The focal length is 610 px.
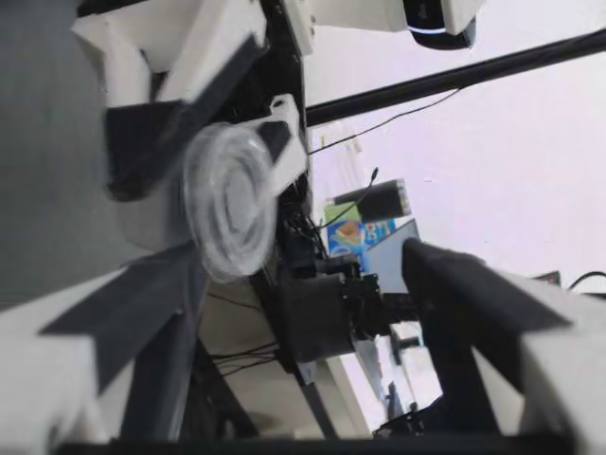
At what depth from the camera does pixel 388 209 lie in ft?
3.38

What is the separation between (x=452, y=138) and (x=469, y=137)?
42 millimetres

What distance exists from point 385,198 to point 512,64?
0.34 meters

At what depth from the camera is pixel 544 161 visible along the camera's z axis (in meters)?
1.52

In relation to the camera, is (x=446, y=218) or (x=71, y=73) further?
(x=446, y=218)

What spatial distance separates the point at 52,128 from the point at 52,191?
3.9 cm

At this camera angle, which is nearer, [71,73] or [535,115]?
[71,73]

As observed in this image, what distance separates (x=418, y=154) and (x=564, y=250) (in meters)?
0.48

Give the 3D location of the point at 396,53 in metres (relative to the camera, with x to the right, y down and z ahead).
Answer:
(0.164, -0.377, 1.332)

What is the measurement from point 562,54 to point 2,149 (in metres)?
0.70

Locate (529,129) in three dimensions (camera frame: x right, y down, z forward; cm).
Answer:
(51.2, -23.4, 148.8)

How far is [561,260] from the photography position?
1611 mm

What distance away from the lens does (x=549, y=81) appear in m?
1.45

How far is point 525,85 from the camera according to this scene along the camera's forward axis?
1.45 metres

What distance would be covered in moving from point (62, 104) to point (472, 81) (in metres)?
0.51

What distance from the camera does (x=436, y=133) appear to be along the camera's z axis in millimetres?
1497

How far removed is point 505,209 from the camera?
61.60 inches

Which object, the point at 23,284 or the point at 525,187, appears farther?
the point at 525,187

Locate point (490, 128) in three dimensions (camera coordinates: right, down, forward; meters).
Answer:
(0.417, -0.237, 1.490)

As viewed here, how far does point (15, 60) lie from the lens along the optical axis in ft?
1.05

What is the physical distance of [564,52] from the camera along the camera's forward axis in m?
0.78
